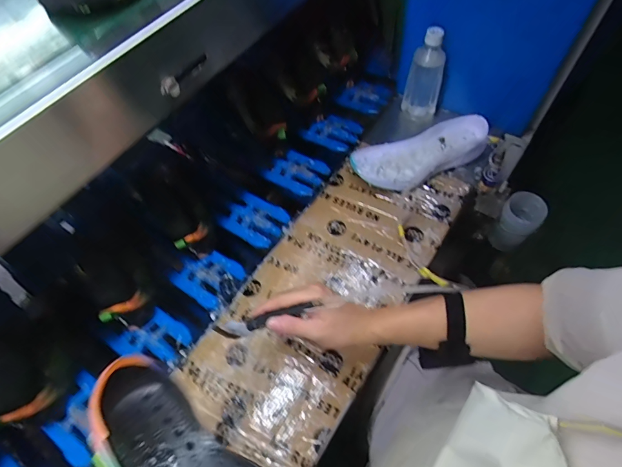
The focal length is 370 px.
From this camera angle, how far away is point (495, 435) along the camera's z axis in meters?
0.27

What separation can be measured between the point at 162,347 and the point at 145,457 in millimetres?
305

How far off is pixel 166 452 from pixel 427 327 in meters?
0.30

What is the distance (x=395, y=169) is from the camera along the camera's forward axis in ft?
2.28

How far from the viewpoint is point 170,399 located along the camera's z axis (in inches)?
14.12

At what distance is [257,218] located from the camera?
0.72m

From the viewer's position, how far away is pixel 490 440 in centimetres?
26.9

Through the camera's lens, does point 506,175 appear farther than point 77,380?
Yes

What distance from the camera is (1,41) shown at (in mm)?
354

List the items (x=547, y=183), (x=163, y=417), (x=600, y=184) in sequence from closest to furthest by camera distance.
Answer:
(x=163, y=417), (x=547, y=183), (x=600, y=184)

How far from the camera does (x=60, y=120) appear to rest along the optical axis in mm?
661

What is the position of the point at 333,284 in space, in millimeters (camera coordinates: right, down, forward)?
(37, 83, 601)

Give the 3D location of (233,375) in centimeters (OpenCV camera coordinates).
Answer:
(-11.3, 20.8, 53.8)

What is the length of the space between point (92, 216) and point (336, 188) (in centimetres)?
44.1

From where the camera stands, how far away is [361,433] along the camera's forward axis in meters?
0.65

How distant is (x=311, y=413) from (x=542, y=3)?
576 millimetres

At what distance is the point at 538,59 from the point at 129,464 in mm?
784

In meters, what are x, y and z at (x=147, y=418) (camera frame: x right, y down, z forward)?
(-0.154, 0.174, 0.346)

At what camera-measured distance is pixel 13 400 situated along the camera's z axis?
0.49 metres

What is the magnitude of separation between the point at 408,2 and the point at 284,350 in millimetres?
663

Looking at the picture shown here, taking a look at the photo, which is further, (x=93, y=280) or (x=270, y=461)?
(x=93, y=280)

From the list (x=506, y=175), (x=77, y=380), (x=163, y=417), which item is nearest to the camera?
(x=163, y=417)

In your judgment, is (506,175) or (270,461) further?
(506,175)
